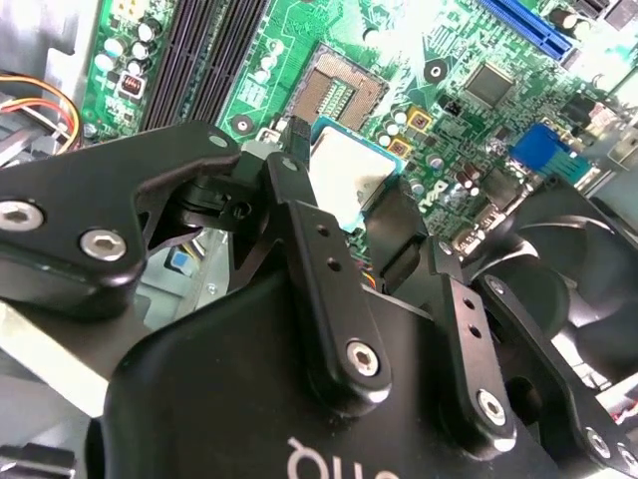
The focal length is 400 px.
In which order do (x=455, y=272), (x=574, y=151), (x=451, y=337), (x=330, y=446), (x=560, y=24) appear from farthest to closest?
(x=574, y=151) > (x=560, y=24) > (x=455, y=272) > (x=451, y=337) > (x=330, y=446)

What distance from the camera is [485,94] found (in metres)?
0.209

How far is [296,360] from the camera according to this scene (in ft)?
0.225

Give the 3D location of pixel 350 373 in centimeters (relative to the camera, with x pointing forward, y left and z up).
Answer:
(6.2, -0.5, -2.1)

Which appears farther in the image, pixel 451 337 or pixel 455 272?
pixel 455 272

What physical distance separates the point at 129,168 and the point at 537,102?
0.705 ft

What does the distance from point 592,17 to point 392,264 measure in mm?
159

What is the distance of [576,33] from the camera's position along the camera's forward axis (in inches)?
7.17

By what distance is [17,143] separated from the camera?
188 mm

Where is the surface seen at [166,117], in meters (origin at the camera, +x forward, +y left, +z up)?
(0.211, 0.080, 0.065)

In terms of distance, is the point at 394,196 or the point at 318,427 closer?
the point at 318,427

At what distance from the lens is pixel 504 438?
0.069 meters

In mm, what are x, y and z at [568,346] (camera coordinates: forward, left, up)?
(152, -98, -42)

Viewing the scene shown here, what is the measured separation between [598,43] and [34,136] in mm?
288

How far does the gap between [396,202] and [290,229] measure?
72 millimetres

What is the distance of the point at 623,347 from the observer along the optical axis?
13.1 cm

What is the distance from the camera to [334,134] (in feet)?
0.472

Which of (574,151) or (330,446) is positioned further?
(574,151)

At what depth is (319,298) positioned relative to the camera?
0.073m

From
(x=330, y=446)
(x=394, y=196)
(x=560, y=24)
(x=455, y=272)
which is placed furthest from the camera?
(x=560, y=24)

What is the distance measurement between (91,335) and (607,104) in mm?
259

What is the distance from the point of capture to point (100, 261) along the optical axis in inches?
2.41

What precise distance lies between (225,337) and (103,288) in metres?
0.020
